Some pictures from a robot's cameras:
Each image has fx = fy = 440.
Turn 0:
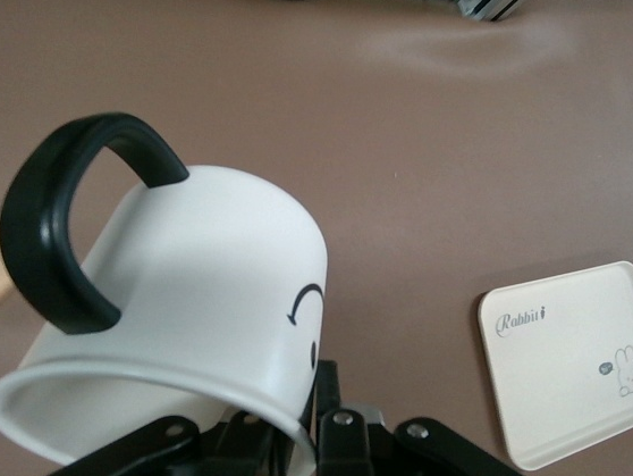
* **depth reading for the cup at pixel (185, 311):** 12.4 cm
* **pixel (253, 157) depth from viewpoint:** 48.7 cm
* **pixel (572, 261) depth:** 60.6 cm
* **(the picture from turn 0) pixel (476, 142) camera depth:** 58.8 cm
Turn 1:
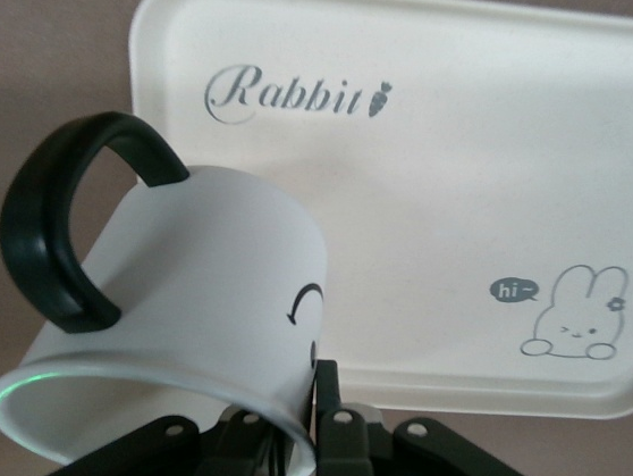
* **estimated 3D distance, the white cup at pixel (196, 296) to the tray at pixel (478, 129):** 15.7 cm
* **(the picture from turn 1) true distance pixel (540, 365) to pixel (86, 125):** 26.9 cm
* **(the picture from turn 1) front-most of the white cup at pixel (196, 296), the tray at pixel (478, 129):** the white cup
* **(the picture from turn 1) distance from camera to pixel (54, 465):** 30.4 cm
